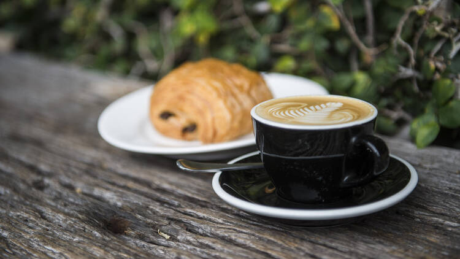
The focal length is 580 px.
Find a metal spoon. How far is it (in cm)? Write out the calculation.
Pixel: (214, 166)
Opposite edges: (177, 166), (263, 166)
Size in pixels = 263 - 177 = 86 px
True size ≈ 6.4 cm
Distance from the camera = focal length × true size / size in pixels = 580 × 6.4 / 86 = 43.2 cm
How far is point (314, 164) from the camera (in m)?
0.38
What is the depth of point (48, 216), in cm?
44.1
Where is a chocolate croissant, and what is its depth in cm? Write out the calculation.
Pixel: (207, 101)
Opposite edges: (149, 111), (268, 90)
Size in pixels = √((268 - 149)² + (111 - 90)²) = 121 px
True size ≈ 11.9 cm
Distance from the camera = focal length × true size / size in pixels = 580 × 11.9 / 121 = 57.0 cm
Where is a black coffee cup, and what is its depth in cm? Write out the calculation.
Pixel: (319, 156)
Opposite edges: (260, 155), (388, 158)
Size in pixels = √((388 - 260)² + (158 - 155)²) = 128 px
True size ≈ 8.4 cm
Distance from the camera = focal length × true size / size in pixels = 580 × 8.4 / 128 = 38.1 cm
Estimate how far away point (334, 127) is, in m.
0.37
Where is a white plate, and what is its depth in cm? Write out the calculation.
Pixel: (147, 139)
Opposite edges: (101, 135), (325, 93)
Size in pixels = √((325 - 101)² + (135 - 93)²) = 228 px
True size ≈ 23.8 cm
Distance from the camera = focal length × true size / size in pixels = 580 × 23.8 / 228 = 60.5 cm
